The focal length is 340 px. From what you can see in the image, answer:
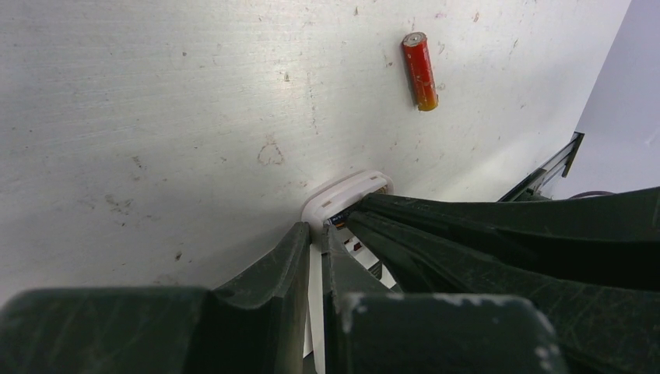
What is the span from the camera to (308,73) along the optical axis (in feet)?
0.41

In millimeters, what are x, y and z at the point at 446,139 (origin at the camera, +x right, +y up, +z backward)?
(82, 35, -232)

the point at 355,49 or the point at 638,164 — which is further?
the point at 638,164

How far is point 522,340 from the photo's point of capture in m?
0.03

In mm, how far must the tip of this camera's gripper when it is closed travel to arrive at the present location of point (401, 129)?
78

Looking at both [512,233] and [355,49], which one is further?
[355,49]

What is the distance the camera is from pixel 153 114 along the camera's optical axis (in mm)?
93

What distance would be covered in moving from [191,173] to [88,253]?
0.119 ft

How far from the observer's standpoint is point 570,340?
8.3 cm

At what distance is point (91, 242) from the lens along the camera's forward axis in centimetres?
9.5

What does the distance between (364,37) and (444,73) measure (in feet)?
0.25

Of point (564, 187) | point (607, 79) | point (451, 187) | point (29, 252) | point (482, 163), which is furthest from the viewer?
point (564, 187)

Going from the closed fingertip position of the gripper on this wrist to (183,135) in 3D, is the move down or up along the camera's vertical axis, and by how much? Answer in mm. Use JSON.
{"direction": "up", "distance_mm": 34}

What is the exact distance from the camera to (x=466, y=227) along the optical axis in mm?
126

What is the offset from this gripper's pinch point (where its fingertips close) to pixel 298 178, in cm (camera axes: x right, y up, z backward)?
(-0.8, 2.2, 0.5)

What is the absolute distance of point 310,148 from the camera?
142mm

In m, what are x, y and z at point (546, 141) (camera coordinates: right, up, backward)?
(0.302, 0.069, -0.461)

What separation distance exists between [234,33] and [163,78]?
0.03m

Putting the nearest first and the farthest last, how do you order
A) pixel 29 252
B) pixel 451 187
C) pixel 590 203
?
pixel 29 252
pixel 590 203
pixel 451 187

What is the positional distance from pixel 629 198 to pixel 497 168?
263 mm

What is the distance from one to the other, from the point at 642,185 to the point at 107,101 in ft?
2.62

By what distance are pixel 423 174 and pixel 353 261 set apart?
5.77 inches

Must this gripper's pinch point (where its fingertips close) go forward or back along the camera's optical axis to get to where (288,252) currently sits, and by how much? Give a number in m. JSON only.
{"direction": "back", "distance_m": 0.045}

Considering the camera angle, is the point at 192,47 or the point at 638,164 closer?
the point at 192,47

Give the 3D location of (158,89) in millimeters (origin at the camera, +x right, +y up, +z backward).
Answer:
(-46, 28, -92)

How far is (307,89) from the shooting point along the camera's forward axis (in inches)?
5.07

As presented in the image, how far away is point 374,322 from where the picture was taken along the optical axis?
31mm
